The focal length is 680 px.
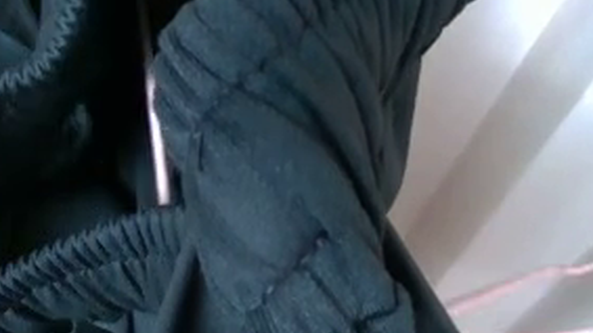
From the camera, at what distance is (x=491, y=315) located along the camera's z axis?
87.3cm

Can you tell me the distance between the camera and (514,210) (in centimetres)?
73.4

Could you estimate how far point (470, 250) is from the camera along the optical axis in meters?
0.789

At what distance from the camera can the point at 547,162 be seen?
68.5 centimetres

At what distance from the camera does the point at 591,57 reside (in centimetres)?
62.4

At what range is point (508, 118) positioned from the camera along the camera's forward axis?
72.5 centimetres
